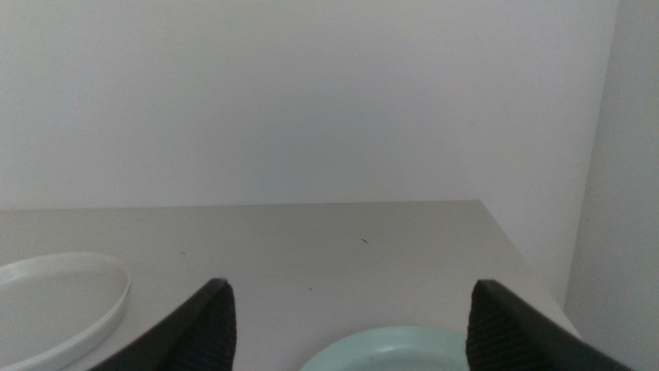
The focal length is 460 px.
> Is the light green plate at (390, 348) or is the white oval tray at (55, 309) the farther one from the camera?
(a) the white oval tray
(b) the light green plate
a
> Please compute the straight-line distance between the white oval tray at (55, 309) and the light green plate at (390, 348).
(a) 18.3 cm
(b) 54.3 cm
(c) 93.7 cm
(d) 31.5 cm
d
